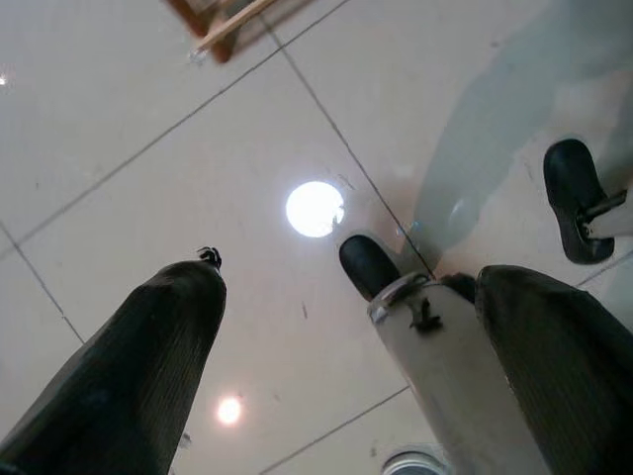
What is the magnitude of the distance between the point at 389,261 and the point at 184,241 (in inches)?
13.13

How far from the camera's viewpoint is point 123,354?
6.1 centimetres

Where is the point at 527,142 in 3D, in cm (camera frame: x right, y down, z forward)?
(31.5, -14.6, 60.4)

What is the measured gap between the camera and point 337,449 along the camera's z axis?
687 mm

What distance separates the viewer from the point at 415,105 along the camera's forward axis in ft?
1.984

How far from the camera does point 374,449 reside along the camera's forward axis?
67.9 cm

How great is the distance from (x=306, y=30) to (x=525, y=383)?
0.627 meters

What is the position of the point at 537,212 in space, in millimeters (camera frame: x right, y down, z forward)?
(337, -41, 616)

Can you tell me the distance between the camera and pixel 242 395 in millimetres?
689

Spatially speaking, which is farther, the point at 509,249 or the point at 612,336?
the point at 509,249

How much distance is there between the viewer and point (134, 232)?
0.662 m

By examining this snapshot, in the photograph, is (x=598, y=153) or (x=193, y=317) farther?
(x=598, y=153)

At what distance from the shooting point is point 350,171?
2.057 feet

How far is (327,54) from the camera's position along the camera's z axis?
0.604m

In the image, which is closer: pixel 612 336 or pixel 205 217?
pixel 612 336

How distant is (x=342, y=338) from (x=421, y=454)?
237 millimetres

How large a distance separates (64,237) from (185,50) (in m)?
0.367

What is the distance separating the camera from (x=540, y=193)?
613mm

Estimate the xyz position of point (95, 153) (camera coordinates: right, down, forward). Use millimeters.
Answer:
(-365, -138, 651)

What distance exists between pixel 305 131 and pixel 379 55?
15.7 centimetres

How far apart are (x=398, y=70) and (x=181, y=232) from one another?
424 millimetres
